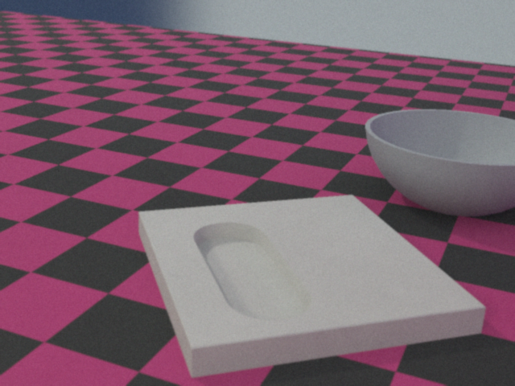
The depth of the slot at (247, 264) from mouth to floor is 9 mm.
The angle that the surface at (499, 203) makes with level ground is 50 degrees.
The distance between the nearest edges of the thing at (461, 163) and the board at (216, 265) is 26 mm.
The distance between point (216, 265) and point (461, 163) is 147 mm.
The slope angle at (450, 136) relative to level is 65 degrees.
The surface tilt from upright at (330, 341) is 0 degrees.
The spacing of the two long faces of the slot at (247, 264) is 37 mm.
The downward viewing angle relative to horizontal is 21 degrees.
